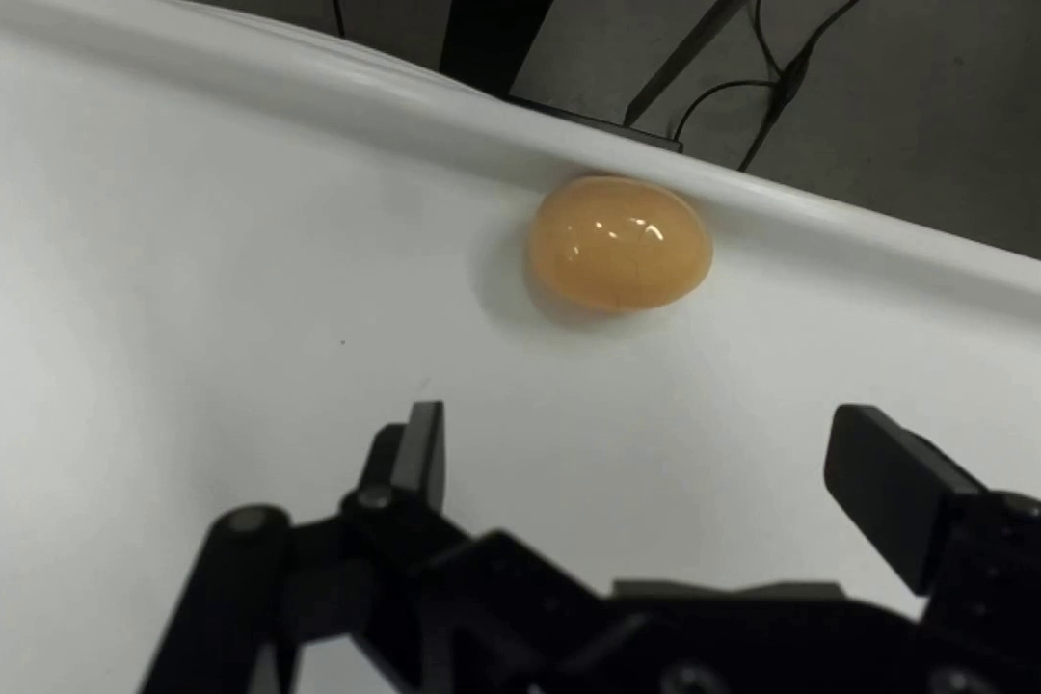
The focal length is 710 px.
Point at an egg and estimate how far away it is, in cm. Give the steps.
Position in the image: (623, 247)
Edges: (530, 228), (710, 264)
Apparent size = sqrt((710 - 530)**2 + (264 - 228)**2) = 184 px
Actual size ~ 6.6 cm
Distance from the camera = focal length * actual size / apparent size = 710 * 6.6 / 184 = 25.5 cm
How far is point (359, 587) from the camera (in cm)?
11.2
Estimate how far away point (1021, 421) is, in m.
0.301
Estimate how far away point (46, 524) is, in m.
0.258
